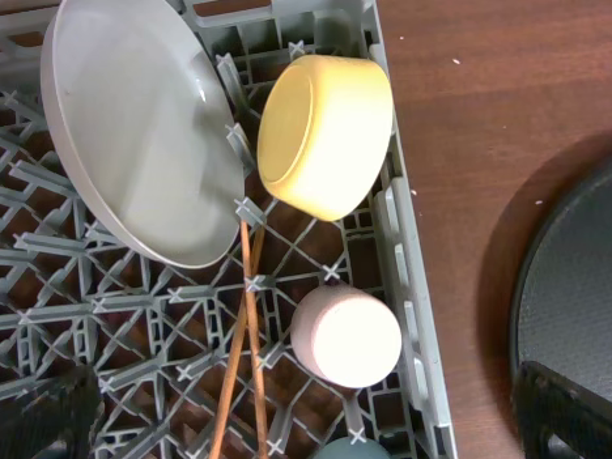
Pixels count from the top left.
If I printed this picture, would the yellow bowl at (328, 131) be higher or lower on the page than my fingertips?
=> higher
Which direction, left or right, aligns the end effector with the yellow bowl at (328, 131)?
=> right
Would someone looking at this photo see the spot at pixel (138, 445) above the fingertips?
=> no
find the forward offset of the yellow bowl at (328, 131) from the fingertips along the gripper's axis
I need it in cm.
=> 18.6
